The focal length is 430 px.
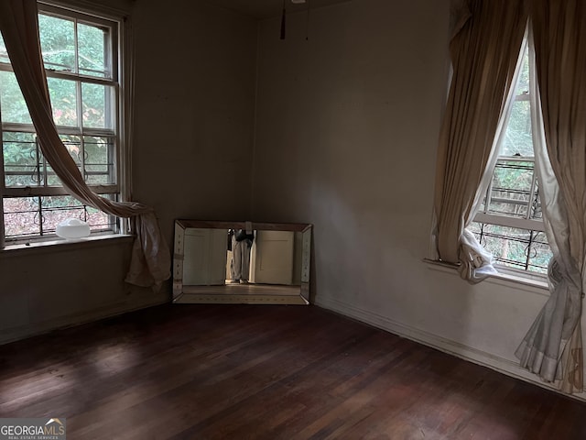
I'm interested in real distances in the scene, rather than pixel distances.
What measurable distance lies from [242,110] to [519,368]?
3336 mm

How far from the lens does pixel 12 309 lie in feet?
10.1

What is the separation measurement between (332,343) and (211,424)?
1304 millimetres

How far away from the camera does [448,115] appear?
3.09m

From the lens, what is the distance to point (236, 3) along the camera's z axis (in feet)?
12.7

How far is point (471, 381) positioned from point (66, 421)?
98.4 inches

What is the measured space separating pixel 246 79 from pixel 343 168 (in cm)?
145

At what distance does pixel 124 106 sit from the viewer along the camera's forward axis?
3.48 metres

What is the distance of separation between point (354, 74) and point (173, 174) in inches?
72.8

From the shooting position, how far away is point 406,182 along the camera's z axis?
3449 millimetres

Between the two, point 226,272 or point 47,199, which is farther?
point 226,272

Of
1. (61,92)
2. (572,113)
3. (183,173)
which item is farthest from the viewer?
(183,173)

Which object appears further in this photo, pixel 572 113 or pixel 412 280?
pixel 412 280

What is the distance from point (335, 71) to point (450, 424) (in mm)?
2912

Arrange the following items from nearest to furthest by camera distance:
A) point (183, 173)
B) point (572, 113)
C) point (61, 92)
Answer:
point (572, 113) → point (61, 92) → point (183, 173)

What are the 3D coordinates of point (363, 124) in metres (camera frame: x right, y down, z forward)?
(0.61, -0.83, 3.69)

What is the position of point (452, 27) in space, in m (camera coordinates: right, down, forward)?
(1.14, -1.38, 3.06)

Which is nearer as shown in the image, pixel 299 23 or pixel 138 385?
pixel 138 385

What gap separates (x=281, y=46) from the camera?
166 inches

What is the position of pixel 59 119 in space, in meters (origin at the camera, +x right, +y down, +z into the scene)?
(-1.75, -0.75, 3.19)

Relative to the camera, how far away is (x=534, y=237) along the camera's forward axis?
2.96 m

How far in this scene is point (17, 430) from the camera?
86.6 inches

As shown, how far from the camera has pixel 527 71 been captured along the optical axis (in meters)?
2.87
